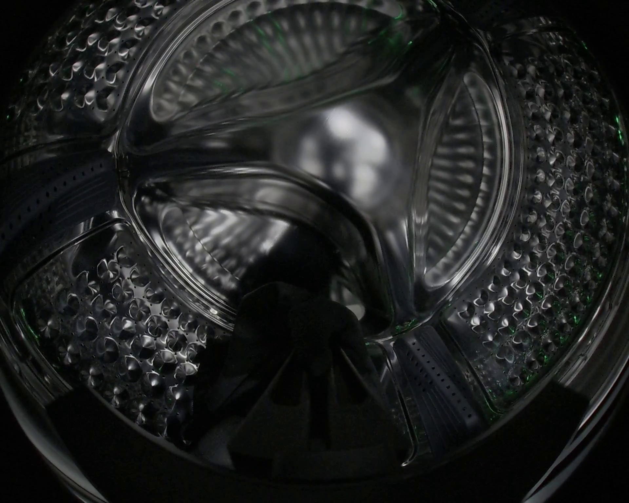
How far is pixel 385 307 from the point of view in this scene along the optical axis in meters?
0.20

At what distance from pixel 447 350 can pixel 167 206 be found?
38.2 cm

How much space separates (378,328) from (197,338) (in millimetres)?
242

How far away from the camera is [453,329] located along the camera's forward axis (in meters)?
0.19

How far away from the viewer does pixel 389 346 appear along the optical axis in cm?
22.1

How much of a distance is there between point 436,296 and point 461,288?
0.04 m

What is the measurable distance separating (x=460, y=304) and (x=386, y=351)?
0.13m

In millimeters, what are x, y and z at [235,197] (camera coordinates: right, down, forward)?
(-72, -48, 141)

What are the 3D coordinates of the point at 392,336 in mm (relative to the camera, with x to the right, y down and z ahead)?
(116, 129, 225)

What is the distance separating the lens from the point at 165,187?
0.439 ft

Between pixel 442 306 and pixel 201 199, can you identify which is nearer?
pixel 201 199

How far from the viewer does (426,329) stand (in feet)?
0.69

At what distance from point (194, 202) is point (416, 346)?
1.014 feet

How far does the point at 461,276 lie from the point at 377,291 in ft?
0.47

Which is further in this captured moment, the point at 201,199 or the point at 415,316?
the point at 415,316

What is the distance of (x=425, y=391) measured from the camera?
136 mm

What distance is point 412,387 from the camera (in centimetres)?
15.5

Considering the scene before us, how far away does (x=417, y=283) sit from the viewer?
191 mm

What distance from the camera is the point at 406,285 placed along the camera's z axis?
186 mm

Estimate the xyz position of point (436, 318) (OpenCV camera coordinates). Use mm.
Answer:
(190, 106, 219)
